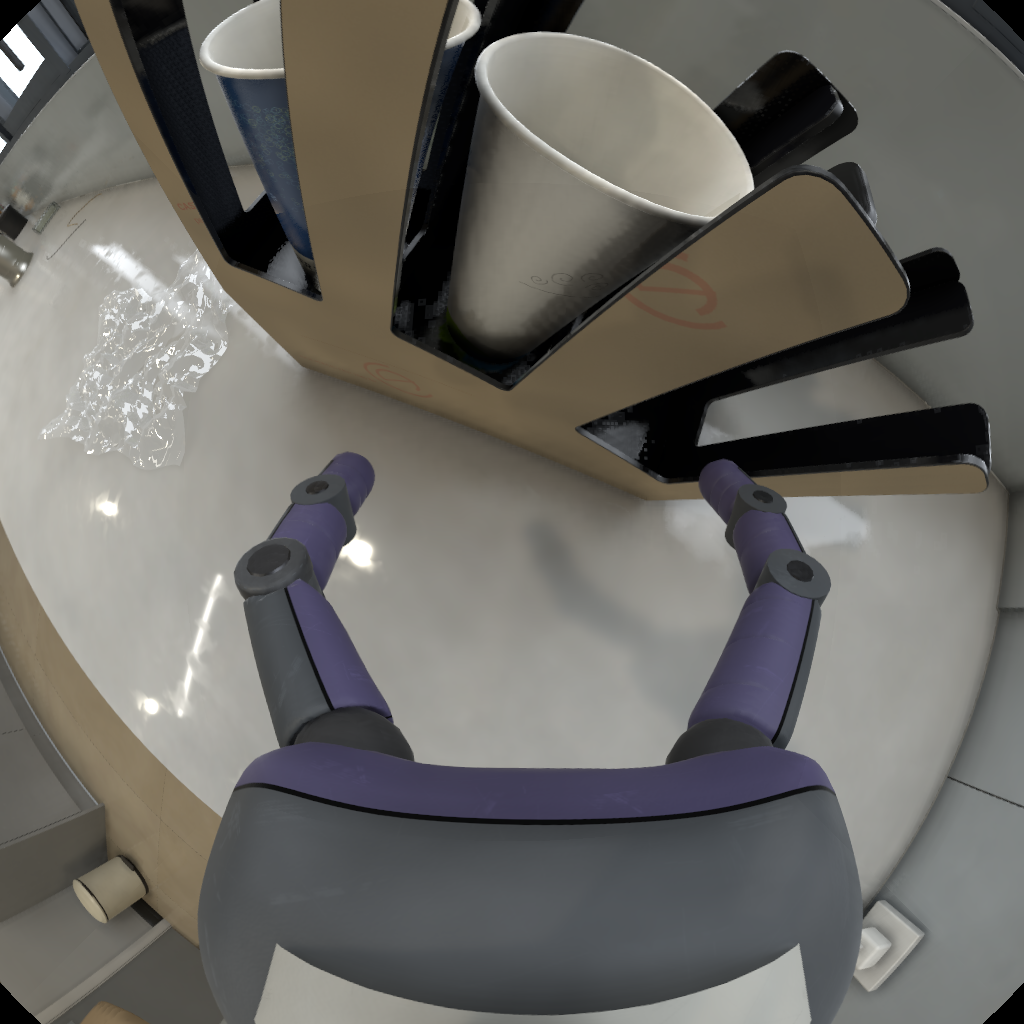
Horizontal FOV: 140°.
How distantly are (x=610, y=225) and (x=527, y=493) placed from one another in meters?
0.197

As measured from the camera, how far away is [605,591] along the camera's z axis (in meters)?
0.264

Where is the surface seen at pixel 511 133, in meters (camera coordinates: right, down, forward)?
(0.000, -0.091, 0.072)

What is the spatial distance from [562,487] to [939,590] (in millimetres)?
390

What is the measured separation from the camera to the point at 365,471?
0.428 feet

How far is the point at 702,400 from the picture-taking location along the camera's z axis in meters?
0.250

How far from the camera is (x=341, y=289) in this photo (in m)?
0.150

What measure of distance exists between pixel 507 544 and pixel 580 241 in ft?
0.650

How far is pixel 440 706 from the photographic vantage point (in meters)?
0.257

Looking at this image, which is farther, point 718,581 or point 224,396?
point 224,396

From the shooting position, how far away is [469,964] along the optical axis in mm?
19

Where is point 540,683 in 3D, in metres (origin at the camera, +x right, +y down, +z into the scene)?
(0.019, 0.112, 0.257)

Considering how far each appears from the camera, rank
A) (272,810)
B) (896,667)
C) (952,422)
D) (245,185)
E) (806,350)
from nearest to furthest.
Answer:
(272,810)
(952,422)
(806,350)
(896,667)
(245,185)

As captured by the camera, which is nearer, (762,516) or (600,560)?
(762,516)

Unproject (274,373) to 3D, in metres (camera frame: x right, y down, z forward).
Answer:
(-0.199, -0.116, 0.299)

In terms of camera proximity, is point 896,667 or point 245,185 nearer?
point 896,667

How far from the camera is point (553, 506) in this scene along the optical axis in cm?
27.4

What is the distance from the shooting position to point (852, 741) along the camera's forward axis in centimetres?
23.4

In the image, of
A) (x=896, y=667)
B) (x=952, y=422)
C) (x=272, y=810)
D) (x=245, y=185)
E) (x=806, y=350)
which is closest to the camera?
(x=272, y=810)

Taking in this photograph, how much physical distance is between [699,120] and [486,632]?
0.949ft

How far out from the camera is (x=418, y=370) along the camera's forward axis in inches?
8.42

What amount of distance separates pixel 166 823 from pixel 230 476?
1889mm

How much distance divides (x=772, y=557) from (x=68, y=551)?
0.610 meters
